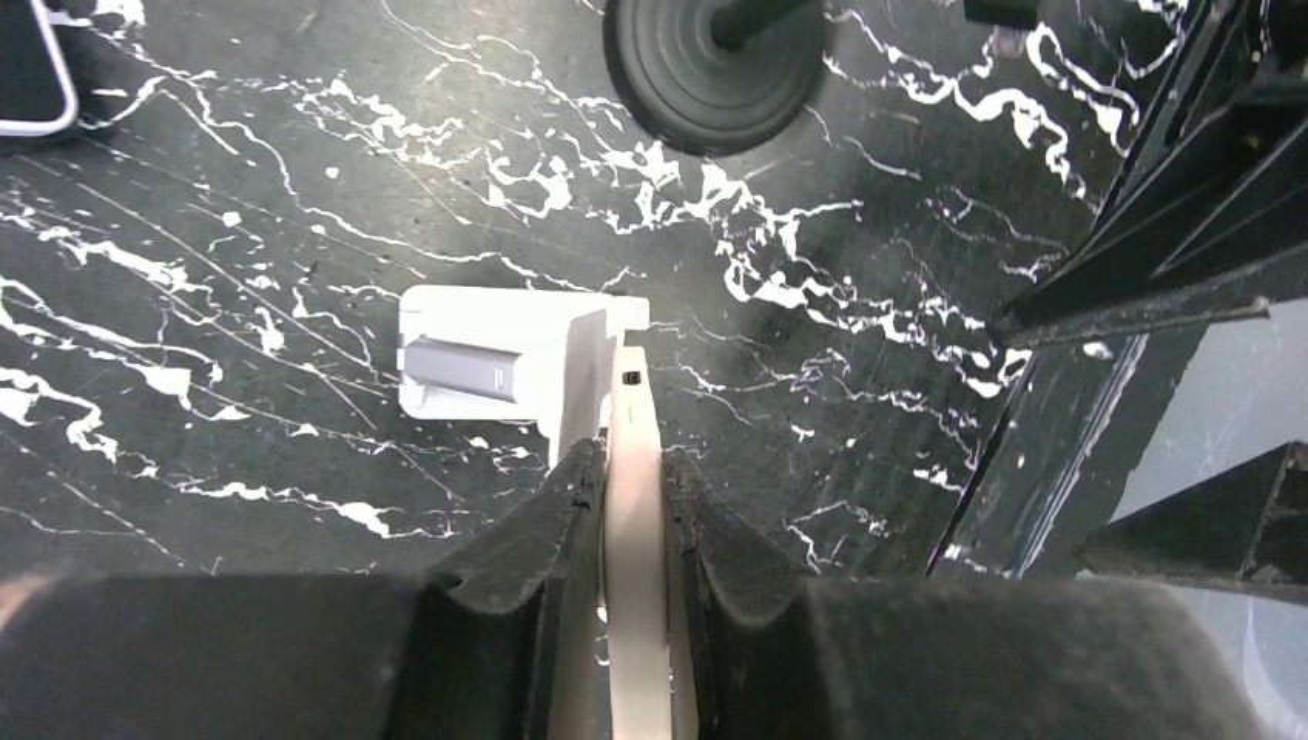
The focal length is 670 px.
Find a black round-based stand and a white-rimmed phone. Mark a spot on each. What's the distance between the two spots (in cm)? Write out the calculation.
Black round-based stand: pixel (714, 60), depth: about 31.9 cm
White-rimmed phone: pixel (39, 99), depth: about 24.0 cm
Gap across the image: about 26.0 cm
Depth gap = 31.9 - 24.0 = 7.9 cm
Distance = sqrt(gap across the image^2 + depth gap^2) = sqrt(26.0^2 + 7.9^2) = 27.2 cm
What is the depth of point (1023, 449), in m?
0.443
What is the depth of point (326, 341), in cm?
31.9
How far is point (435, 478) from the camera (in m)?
0.346
